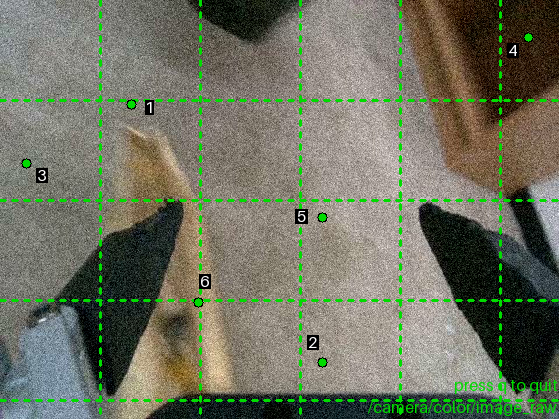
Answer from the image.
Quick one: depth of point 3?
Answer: approximately 203 mm
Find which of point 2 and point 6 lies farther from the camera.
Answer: point 2
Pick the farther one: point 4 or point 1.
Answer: point 4
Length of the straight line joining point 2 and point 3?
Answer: approximately 278 mm
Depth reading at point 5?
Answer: approximately 355 mm
